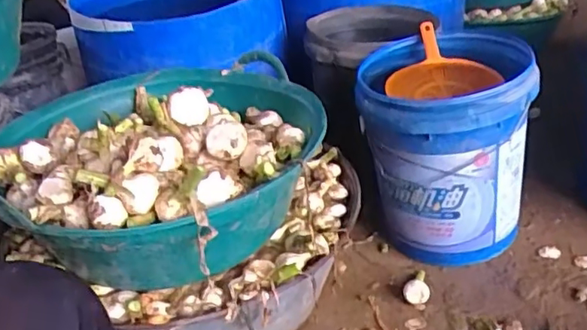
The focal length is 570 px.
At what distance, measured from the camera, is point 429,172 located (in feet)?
3.42

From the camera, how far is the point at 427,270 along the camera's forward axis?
1145mm

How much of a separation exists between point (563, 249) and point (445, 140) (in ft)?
1.28

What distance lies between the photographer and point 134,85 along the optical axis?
45.07 inches

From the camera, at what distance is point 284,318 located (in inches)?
36.40

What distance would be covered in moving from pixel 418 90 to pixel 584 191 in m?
0.59

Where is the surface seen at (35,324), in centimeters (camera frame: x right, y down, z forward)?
(-20.7, 12.8, 44.7)

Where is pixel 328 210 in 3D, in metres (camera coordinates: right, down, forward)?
(0.063, 0.082, 1.024)

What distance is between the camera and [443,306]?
1.06 m

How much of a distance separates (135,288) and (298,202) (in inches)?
13.26

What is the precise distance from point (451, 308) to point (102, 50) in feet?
3.15

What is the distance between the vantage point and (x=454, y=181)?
104.1 centimetres

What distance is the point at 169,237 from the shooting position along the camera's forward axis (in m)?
0.72

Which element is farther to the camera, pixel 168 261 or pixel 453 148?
pixel 453 148

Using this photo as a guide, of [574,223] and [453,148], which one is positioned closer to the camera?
[453,148]

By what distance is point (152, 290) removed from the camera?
827 mm

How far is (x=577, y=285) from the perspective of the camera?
1.05 meters

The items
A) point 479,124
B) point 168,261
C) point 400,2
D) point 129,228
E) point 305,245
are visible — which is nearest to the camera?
point 129,228

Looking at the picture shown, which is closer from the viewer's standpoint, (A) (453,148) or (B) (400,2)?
(A) (453,148)

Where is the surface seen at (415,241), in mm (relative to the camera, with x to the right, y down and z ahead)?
(251, 157, 1167)

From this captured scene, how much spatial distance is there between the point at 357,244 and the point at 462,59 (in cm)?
45.0

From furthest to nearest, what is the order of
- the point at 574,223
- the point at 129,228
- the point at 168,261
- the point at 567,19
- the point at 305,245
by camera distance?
the point at 567,19, the point at 574,223, the point at 305,245, the point at 168,261, the point at 129,228

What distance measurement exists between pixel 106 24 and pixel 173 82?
266 millimetres
